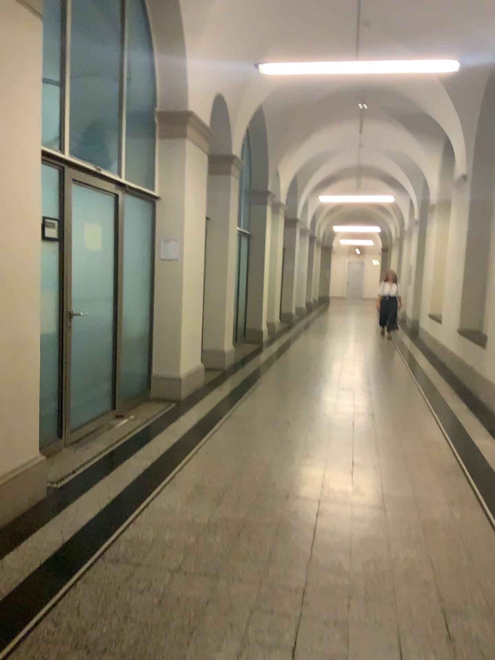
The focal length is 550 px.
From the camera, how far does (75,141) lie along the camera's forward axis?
445cm

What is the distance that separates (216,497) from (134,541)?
69cm

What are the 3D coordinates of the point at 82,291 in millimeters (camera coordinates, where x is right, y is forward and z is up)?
(-1358, 4539, 260)

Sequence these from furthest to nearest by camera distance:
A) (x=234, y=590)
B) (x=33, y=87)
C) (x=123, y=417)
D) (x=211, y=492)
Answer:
(x=123, y=417) > (x=211, y=492) > (x=33, y=87) > (x=234, y=590)

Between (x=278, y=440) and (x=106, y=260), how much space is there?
222cm

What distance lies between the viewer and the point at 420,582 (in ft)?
8.30

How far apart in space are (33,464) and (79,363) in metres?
1.46

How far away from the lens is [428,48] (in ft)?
13.3

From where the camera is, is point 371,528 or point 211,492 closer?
point 371,528

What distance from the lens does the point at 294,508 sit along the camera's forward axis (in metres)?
3.27

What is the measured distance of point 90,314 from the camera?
15.5 feet

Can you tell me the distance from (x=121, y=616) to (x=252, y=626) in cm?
53

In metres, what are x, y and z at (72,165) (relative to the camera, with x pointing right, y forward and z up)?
(-1.33, 4.18, 1.20)

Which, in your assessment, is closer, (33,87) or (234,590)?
(234,590)

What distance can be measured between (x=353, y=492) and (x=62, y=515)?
1.78 meters

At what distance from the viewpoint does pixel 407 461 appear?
4.13m

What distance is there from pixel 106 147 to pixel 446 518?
13.4 ft

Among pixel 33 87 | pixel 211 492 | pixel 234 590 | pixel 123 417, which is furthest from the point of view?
pixel 123 417

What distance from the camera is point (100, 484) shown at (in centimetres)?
350

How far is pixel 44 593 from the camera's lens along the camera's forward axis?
7.64 ft

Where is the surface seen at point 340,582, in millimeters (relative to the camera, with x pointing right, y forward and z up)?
(431, 2514, -1192)

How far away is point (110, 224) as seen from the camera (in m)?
4.96
